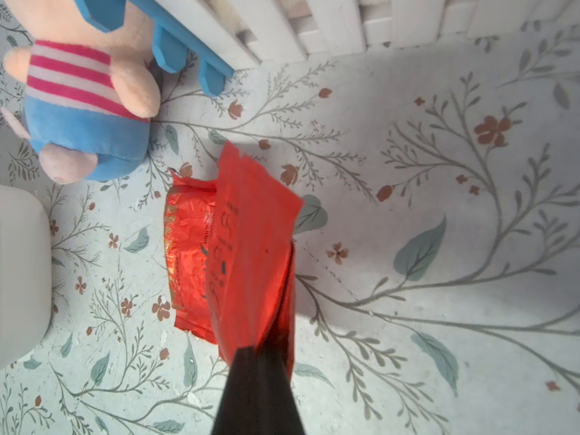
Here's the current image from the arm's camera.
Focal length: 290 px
The distance between the camera and the spot at (x=510, y=280) comes out to 5.5 in.
Taking depth into account, the spot at (x=539, y=105) and the spot at (x=278, y=8) are 4.6 in apart.
The Euclidean distance from the spot at (x=83, y=95) to the spot at (x=61, y=307) measures 7.6 in.
